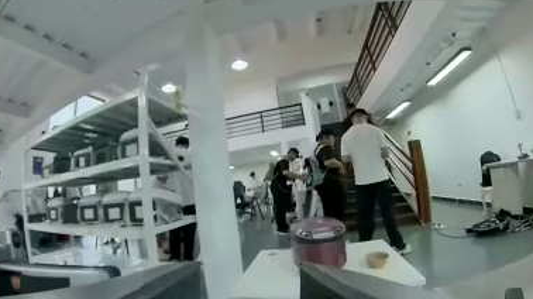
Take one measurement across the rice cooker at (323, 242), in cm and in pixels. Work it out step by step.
Real span ≈ 22.9 cm
Edges: (292, 242), (346, 242)
Apparent span = 346 - 292 = 54 px
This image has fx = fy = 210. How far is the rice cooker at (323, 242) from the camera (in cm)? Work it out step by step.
Distance = focal length × real span / apparent span = 210 × 22.9 / 54 = 89.1 cm
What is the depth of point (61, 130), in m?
1.441
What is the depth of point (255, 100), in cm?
789.1
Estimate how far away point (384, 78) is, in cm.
331.5
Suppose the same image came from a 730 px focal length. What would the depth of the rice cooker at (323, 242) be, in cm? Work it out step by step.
Distance = focal length × real span / apparent span = 730 × 22.9 / 54 = 309.6 cm
